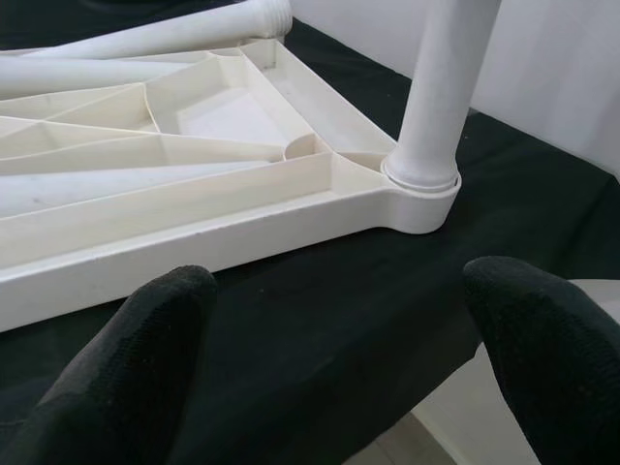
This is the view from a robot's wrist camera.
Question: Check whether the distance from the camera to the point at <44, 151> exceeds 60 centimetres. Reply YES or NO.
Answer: NO

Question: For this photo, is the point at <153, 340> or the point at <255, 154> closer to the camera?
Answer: the point at <153, 340>

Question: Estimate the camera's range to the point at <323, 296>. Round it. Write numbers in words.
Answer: twenty-five centimetres

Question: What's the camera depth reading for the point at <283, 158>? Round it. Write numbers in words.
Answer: thirty centimetres

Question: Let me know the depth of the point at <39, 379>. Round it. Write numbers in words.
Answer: nineteen centimetres

